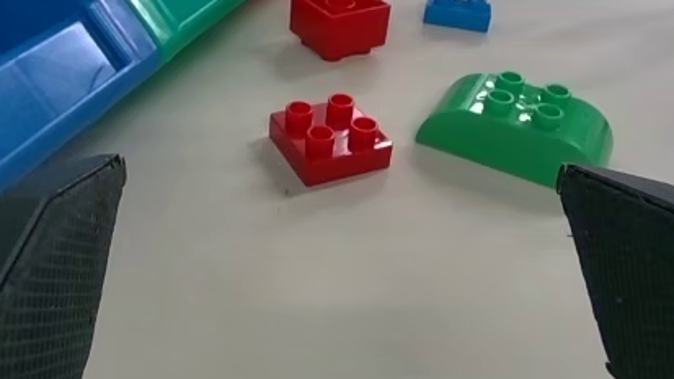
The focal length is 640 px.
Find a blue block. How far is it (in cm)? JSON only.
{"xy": [446, 12], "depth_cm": 31.1}
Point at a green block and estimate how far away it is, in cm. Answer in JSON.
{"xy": [521, 129], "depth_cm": 20.7}
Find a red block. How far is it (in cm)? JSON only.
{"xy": [328, 139], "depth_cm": 20.0}
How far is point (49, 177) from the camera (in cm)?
8.3
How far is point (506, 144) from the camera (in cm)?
21.2
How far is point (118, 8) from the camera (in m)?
0.20
